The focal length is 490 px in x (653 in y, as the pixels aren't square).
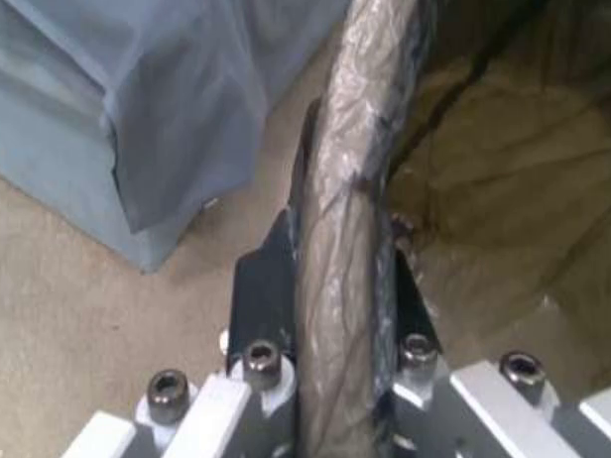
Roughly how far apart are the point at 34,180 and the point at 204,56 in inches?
11.98

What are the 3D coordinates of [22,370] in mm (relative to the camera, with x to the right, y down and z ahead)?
(-299, 112, 489)

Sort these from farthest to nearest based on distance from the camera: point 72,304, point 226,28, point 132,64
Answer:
1. point 72,304
2. point 226,28
3. point 132,64

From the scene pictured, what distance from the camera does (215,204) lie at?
0.65 meters

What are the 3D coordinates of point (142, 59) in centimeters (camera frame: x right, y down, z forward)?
(-12.1, -9.4, 35.0)

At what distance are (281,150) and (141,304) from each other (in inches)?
10.89

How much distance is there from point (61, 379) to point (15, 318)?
85 millimetres

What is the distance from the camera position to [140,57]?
1.145 feet

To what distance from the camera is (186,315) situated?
553mm

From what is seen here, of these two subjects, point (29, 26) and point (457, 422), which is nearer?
point (457, 422)

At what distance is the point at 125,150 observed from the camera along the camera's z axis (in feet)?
1.24

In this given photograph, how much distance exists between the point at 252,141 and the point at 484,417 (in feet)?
1.37

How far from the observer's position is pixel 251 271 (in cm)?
12.5

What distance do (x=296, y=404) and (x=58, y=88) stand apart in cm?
37.7

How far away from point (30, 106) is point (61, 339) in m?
0.19

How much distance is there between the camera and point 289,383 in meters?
0.10

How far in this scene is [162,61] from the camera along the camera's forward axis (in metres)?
0.37

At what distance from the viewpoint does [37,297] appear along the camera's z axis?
21.11 inches

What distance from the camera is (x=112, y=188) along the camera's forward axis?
0.50 meters

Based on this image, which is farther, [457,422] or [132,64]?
[132,64]

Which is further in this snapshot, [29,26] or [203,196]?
[203,196]

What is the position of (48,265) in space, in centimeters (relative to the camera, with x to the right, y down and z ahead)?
(-30.9, 3.3, 56.0)

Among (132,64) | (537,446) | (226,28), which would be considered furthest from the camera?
(226,28)
